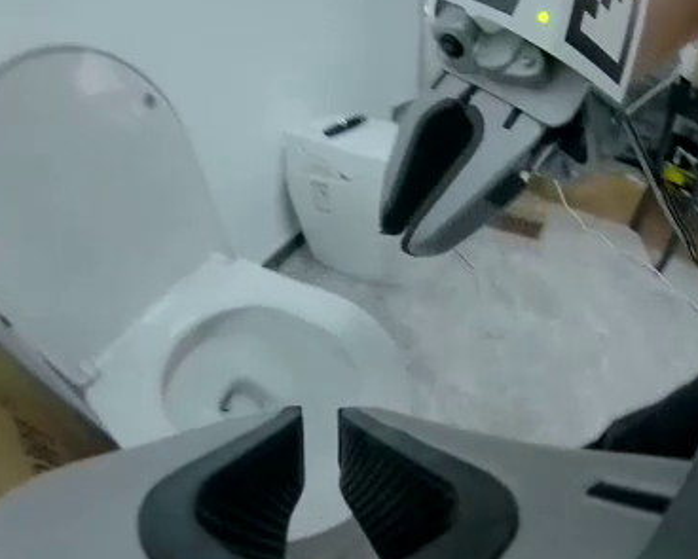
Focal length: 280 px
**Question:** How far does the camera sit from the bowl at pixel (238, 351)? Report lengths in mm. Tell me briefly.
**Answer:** Around 525 millimetres.

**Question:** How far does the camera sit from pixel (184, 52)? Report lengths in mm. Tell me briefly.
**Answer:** Around 522 millimetres.

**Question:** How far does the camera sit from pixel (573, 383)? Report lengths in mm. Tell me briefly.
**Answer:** Around 717 millimetres.

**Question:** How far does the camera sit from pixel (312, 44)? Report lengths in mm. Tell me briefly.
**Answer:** Around 909 millimetres.

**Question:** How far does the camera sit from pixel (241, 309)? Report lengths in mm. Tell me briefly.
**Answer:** Around 454 millimetres.

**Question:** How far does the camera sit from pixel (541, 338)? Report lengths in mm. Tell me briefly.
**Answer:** Around 842 millimetres.

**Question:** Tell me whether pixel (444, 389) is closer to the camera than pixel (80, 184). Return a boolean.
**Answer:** false

